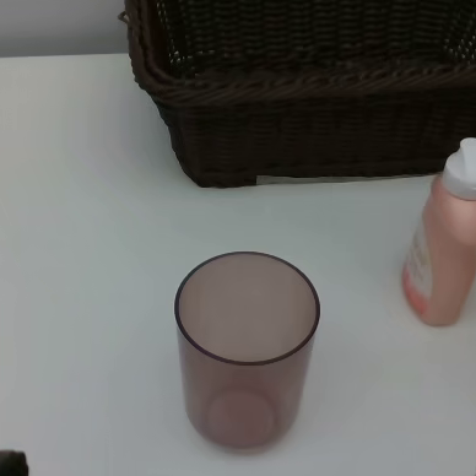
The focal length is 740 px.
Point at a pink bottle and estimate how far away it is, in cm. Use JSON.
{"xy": [458, 220], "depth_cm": 41.3}
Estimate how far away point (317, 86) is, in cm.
46.7
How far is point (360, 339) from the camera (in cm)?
46.5
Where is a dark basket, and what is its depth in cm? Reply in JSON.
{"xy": [269, 82], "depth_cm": 46.8}
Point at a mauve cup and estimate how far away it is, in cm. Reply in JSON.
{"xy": [247, 308], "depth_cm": 40.0}
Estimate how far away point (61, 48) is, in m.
0.682
